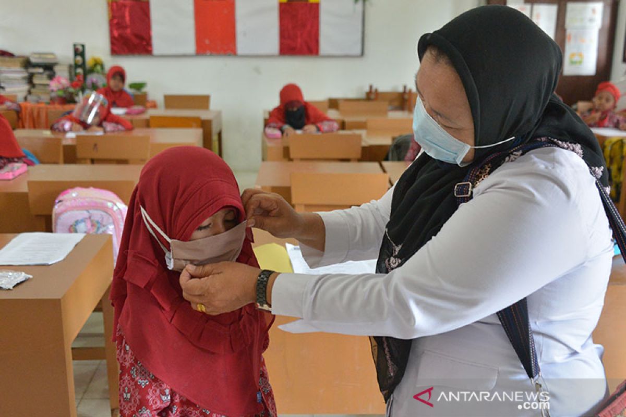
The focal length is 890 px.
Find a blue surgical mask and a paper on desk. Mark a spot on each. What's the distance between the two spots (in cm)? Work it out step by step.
Blue surgical mask: at (441, 138), depth ≈ 147.7 cm
Paper on desk: at (329, 268), depth ≈ 215.9 cm
Difference across the image ≈ 31.3 cm
Depth difference = 215.9 - 147.7 = 68.2 cm
Distance = √(difference across the image² + depth difference²) = √(31.3² + 68.2²) = 75.0 cm
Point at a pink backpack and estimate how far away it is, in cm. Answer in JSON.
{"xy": [89, 213], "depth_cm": 256.5}
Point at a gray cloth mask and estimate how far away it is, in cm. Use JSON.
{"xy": [199, 245], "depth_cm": 162.3}
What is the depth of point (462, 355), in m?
1.48
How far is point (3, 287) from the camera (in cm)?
193.0
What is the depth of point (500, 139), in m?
1.44
